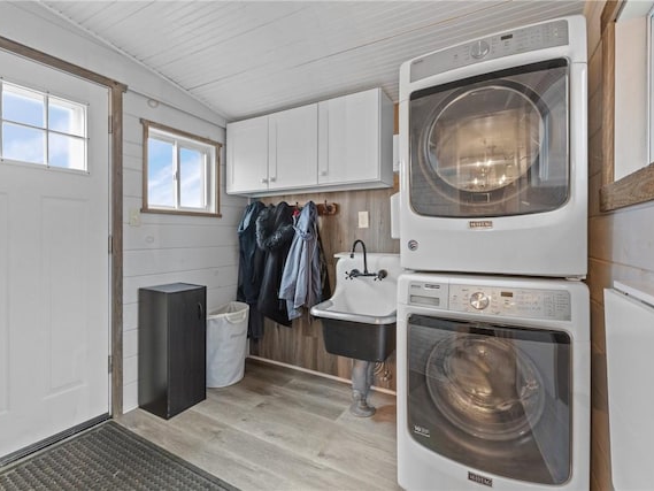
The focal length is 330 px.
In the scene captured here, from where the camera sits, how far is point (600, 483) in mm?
1103

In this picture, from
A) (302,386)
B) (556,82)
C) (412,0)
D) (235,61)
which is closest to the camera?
(556,82)

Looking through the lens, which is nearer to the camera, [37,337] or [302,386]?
[37,337]

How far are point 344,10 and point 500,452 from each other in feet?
6.58

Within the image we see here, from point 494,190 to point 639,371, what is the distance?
0.71 metres

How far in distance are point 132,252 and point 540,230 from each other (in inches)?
88.6

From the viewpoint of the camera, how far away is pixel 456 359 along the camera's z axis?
4.07 ft

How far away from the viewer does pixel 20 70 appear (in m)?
1.64

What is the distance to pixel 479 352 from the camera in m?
1.20

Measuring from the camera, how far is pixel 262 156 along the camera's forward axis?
103 inches

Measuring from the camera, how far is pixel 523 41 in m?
1.17

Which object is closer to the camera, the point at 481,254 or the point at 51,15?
the point at 481,254

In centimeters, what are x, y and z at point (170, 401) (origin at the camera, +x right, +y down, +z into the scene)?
(-98, 98, 202)

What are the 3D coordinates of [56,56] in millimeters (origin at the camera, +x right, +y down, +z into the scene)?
(-1492, -1039, 1768)

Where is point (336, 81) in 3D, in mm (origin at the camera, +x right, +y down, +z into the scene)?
(59, -1098, 2186)

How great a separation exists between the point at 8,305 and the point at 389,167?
2.28m

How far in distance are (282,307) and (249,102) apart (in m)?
1.63

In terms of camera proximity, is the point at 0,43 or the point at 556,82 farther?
the point at 0,43

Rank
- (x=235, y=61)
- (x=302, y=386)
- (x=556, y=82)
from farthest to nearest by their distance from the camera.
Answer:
(x=302, y=386)
(x=235, y=61)
(x=556, y=82)

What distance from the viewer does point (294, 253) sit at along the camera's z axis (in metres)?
2.48

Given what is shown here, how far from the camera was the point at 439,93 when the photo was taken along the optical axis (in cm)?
131

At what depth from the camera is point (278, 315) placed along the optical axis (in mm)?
2632

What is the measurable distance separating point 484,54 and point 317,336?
7.17 ft
